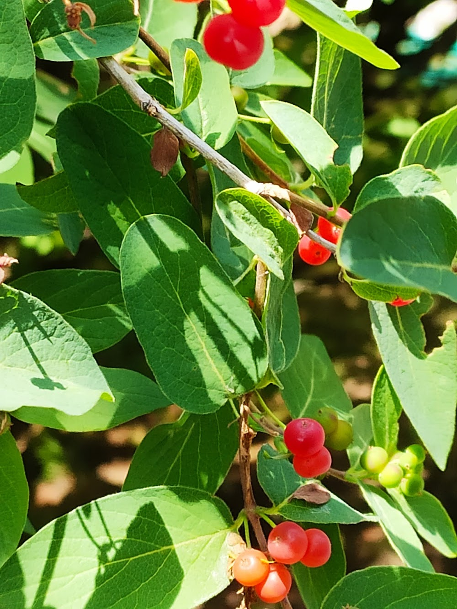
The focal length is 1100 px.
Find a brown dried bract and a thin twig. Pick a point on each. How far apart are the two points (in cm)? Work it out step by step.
Brown dried bract: pixel (164, 151), depth ≈ 20.5 cm
Thin twig: pixel (155, 48), depth ≈ 22.3 cm
Difference across the image ≈ 2.4 cm
Depth difference = 22.3 - 20.5 = 1.8 cm
Straight-line distance = √(difference across the image² + depth difference²) = √(2.4² + 1.8²) = 3.0 cm
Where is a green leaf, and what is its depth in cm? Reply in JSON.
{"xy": [189, 315], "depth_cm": 20.4}
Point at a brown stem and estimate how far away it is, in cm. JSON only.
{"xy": [247, 471], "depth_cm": 21.9}
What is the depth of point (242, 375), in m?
0.210
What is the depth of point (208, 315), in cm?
20.5
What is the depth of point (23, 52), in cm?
18.6
